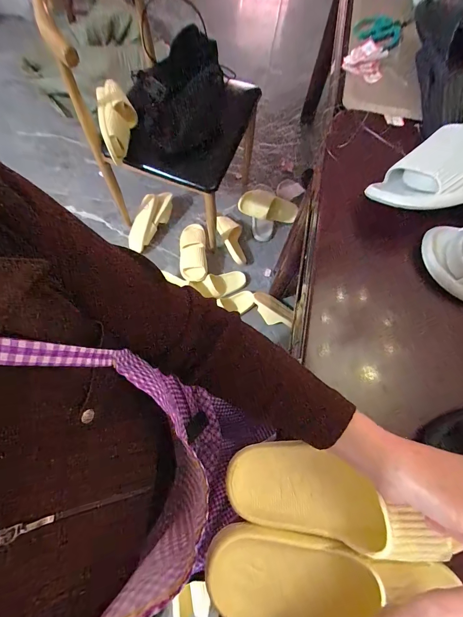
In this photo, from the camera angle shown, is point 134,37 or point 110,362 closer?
point 110,362

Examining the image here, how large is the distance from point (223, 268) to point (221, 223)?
191 millimetres

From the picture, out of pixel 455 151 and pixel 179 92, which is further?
pixel 179 92

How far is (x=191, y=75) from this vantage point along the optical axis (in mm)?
800

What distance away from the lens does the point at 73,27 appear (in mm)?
1379

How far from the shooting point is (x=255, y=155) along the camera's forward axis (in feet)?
4.457

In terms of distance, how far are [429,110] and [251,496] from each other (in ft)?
2.273

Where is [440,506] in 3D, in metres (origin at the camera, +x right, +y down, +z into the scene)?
(0.155, 0.147, 0.221)

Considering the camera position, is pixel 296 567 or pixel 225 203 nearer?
pixel 296 567

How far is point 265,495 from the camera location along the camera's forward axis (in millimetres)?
320

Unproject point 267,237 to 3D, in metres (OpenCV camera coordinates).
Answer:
(0.160, -0.314, 1.309)

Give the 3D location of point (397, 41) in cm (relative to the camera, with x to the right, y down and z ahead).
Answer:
(32.4, -52.2, 58.0)

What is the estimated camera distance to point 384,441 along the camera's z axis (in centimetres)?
24.4

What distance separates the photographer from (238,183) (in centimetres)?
137.3

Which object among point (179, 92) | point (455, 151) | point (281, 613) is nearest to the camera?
point (281, 613)

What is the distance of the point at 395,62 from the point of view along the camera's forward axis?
0.557 meters

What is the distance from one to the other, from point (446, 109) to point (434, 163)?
227mm

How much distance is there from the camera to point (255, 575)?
29.5 cm

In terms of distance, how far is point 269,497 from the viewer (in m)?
0.319

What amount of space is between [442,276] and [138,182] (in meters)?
1.317

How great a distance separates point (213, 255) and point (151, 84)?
0.614m

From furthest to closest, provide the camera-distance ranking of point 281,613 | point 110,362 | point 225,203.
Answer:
1. point 225,203
2. point 281,613
3. point 110,362

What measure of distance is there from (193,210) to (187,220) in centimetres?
6.4
